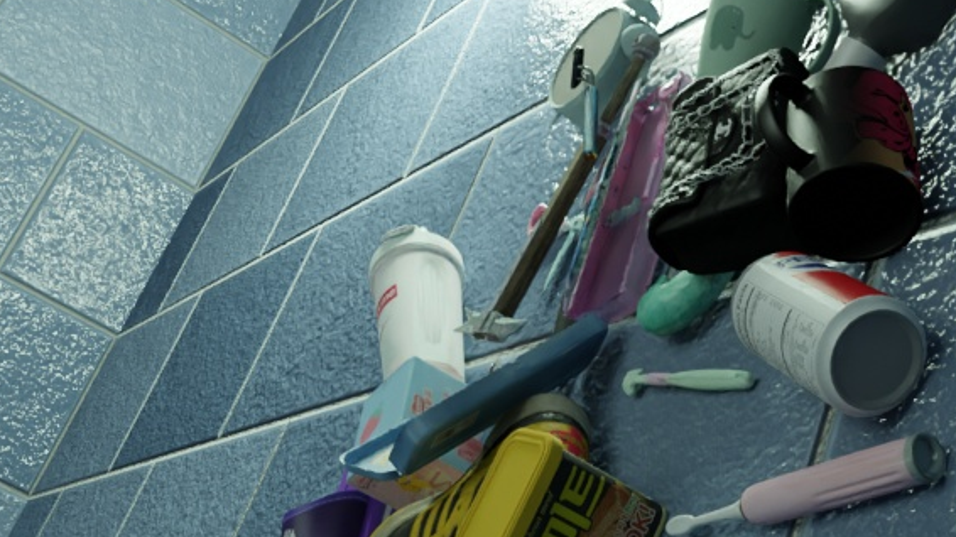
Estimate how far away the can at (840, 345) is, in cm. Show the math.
Opposite edges: (736, 280), (919, 385)
Physical size across the view ≈ 12.4 cm
Size in the image = √((919 − 736)² + (385 − 280)²) = 211 px
Focal length ≈ 1550 px
Depth = focal length × physical size / size in the image = 1550 × 12.4 / 211 = 91.1 cm
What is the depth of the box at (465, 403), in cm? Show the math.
Opposite edges: (356, 474), (609, 329)
Physical size across the view ≈ 21.9 cm
Size in the image = √((609 − 356)² + (474 − 329)²) = 292 px
Depth = focal length × physical size / size in the image = 1550 × 21.9 / 292 = 116.2 cm
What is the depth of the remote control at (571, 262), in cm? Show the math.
Opposite edges: (581, 211), (559, 330)
Physical size across the view ≈ 10.2 cm
Size in the image = √((581 − 559)² + (330 − 211)²) = 121 px
Depth = focal length × physical size / size in the image = 1550 × 10.2 / 121 = 130.7 cm
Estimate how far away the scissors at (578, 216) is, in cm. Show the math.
Opposite edges: (619, 131), (547, 296)
Physical size across the view ≈ 16.2 cm
Size in the image = √((619 − 547)² + (296 − 131)²) = 180 px
Depth = focal length × physical size / size in the image = 1550 × 16.2 / 180 = 139.5 cm
